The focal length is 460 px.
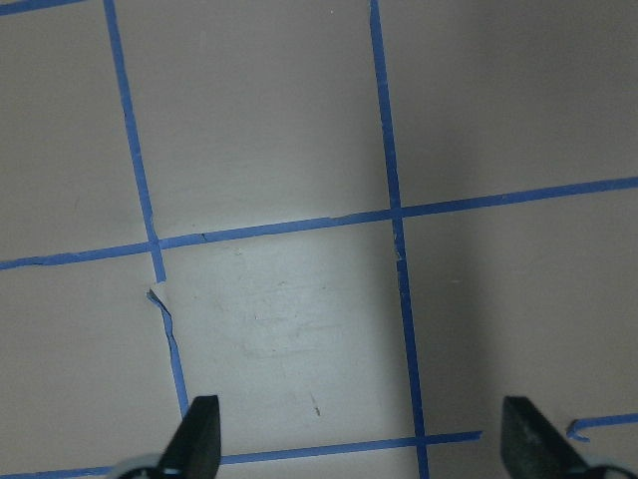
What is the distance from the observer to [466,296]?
0.46 m

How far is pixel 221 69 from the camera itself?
436 millimetres

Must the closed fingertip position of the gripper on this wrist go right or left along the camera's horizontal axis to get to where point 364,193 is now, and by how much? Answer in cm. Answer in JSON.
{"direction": "right", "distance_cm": 2.9}

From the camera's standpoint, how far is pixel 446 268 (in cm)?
45.5

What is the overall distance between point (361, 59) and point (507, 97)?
14.0 cm

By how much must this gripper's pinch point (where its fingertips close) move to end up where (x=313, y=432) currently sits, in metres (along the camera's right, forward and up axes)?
(-0.021, 0.328, -0.144)

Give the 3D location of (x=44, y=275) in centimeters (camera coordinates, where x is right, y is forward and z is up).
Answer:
(-28.5, 47.5, -3.6)

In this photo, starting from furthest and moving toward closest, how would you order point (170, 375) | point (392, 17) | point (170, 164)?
point (170, 375)
point (170, 164)
point (392, 17)

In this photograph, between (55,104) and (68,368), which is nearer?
(55,104)

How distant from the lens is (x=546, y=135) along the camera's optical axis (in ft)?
1.42

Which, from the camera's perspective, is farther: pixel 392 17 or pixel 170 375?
pixel 170 375

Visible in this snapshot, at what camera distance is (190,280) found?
0.47m

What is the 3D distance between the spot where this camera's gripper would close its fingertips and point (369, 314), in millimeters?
308

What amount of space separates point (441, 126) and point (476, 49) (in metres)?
0.07

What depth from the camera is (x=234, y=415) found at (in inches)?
19.27

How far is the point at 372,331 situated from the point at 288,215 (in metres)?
0.14

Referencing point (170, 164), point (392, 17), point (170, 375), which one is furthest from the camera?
point (170, 375)

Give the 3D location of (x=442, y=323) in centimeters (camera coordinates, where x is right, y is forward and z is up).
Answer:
(12.1, 46.4, -8.3)

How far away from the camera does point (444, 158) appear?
0.44m

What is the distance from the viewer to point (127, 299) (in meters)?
0.47

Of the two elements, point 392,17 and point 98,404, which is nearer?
point 392,17

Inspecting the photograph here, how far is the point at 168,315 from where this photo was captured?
1.560 ft

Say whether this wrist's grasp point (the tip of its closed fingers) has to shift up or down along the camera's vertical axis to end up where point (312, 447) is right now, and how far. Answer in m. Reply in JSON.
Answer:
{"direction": "down", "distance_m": 0.162}

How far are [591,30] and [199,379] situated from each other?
0.51 m

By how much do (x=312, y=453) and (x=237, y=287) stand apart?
195mm

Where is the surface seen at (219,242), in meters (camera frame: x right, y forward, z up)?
(-0.102, 0.462, -0.002)

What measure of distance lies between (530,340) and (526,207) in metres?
0.13
